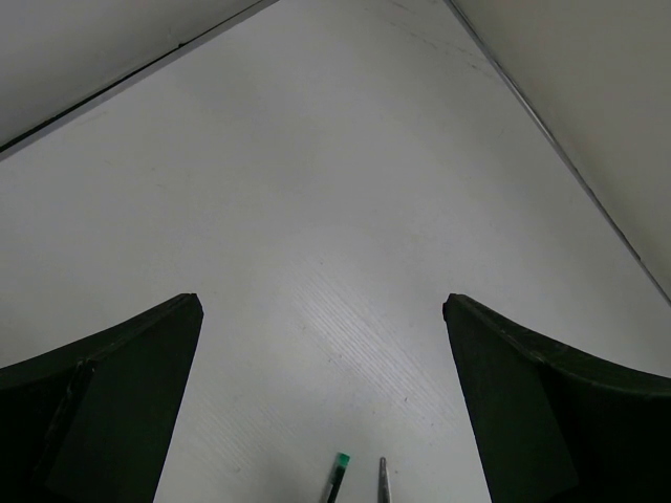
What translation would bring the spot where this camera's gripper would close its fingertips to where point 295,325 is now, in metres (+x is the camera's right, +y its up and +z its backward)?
(-0.037, -0.050, -0.253)

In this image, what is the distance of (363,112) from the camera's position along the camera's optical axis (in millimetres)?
477

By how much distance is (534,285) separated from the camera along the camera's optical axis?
53.4 cm

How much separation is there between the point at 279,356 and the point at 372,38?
392 mm

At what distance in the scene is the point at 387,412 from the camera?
42.5 cm

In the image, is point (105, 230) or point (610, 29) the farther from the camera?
point (610, 29)

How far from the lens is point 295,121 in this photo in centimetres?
44.1

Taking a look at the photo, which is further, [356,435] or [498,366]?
[356,435]

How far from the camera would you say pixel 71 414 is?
3.05 inches

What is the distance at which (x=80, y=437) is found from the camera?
0.080 m

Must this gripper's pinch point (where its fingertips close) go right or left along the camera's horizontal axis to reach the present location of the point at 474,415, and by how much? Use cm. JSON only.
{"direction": "right", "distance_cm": 4.7}

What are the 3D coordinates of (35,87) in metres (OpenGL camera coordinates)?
(-0.262, 0.147, -0.350)

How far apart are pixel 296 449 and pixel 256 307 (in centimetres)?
13.8

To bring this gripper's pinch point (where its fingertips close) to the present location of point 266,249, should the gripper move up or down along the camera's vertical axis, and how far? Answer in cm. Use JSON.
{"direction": "up", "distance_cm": 2.4}

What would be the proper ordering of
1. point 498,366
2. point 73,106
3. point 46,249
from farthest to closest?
1. point 73,106
2. point 46,249
3. point 498,366

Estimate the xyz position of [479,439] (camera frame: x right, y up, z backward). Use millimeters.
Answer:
(41, -53, -119)

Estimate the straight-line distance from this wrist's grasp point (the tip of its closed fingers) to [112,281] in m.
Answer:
0.272

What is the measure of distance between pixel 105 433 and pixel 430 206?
44.4 centimetres

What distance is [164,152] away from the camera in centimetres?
38.2

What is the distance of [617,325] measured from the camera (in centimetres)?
58.3

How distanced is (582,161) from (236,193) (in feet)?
1.729

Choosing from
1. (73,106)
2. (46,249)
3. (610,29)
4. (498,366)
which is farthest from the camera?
(610,29)

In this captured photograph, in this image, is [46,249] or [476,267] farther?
[476,267]

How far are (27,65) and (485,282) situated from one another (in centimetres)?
50.5

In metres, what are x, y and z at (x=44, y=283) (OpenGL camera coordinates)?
(-0.238, -0.021, -0.328)

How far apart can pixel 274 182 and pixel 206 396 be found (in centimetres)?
21.4

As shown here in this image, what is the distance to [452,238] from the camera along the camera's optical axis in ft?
1.626
